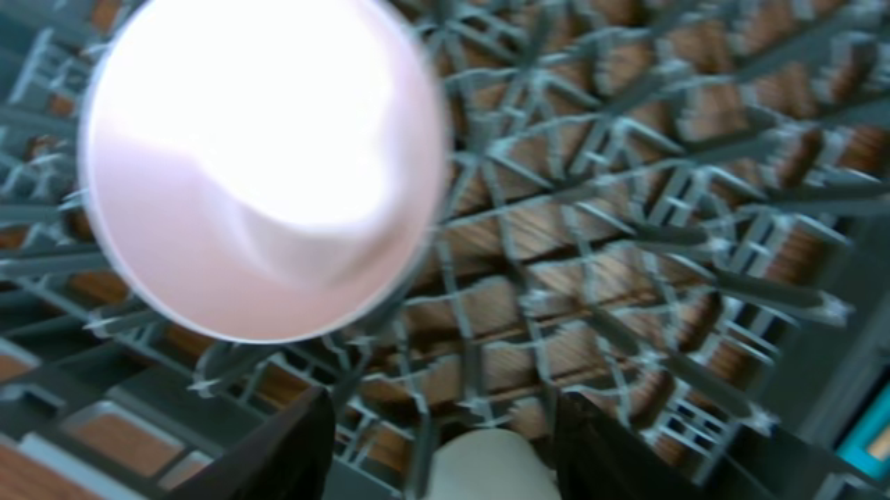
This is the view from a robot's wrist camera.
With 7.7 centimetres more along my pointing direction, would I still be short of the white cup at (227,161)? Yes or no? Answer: yes
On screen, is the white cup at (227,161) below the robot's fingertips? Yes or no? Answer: no
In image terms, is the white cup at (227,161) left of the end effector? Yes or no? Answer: yes
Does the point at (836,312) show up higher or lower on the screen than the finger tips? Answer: higher
